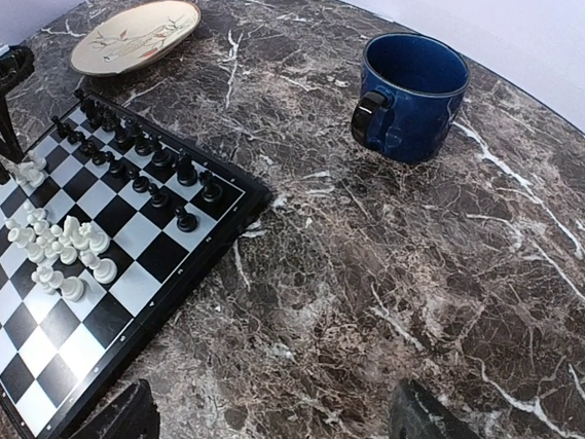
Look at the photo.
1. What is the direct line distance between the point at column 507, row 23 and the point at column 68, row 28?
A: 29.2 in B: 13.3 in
A
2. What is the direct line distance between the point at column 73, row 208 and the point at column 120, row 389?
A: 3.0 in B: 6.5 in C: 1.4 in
B
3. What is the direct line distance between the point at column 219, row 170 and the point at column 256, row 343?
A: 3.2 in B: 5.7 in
B
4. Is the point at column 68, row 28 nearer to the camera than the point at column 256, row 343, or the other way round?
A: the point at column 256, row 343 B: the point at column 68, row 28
A
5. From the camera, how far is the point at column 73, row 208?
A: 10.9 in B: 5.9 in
A
